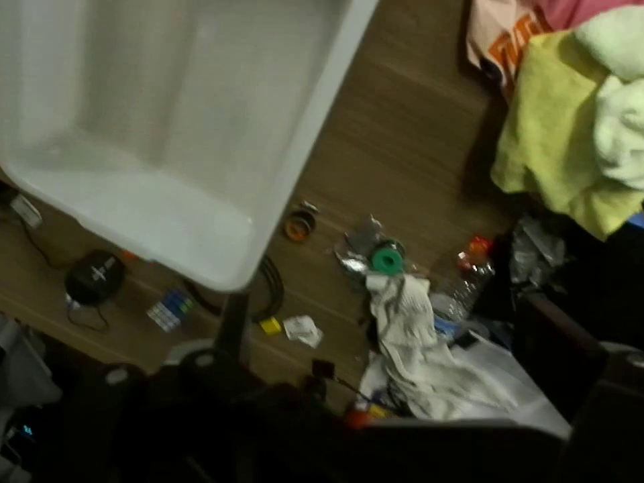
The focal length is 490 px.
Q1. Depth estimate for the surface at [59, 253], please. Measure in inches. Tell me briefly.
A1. The surface at [59, 253] sits about 40.4 in away.

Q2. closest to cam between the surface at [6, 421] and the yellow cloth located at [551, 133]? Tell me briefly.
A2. The yellow cloth located at [551, 133] is closer.

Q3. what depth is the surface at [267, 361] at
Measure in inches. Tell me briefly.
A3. That's 40.9 in.

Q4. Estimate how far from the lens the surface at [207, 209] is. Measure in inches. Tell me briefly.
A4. 20.1 in or so.

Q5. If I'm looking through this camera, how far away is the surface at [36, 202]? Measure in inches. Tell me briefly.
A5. The camera is 37.9 in from the surface at [36, 202].

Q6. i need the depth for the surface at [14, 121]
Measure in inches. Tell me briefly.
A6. I'd estimate 17.1 in.

